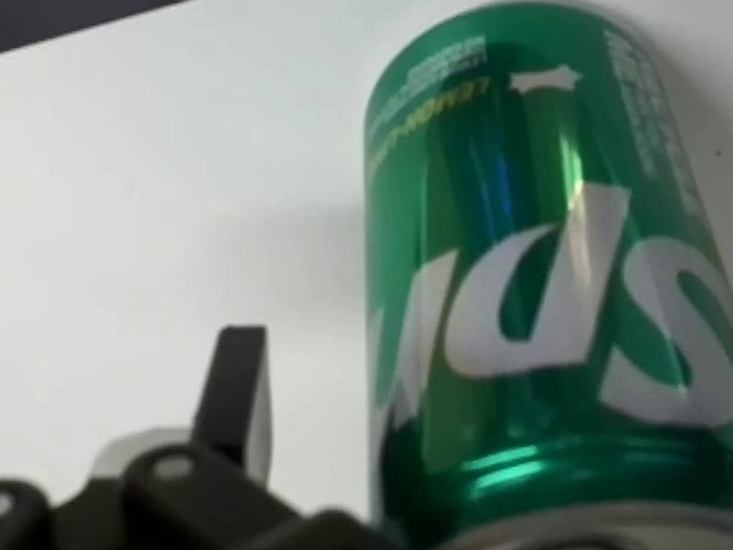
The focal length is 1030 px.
[INFO] pixel <143, 361> compared to pixel <293, 220>, nearer: pixel <293, 220>
[INFO] pixel <306, 43> vs pixel <472, 175> depth delta: 1 in
[INFO] pixel <64, 429>-pixel <661, 151> closer to camera: pixel <661, 151>
[INFO] Euclidean distance pixel <293, 220> to pixel <306, 43>: 2 in
[INFO] 3D dist pixel <143, 361> to pixel <661, 151>: 6 in
[INFO] distance camera to pixel <154, 44>: 7 in
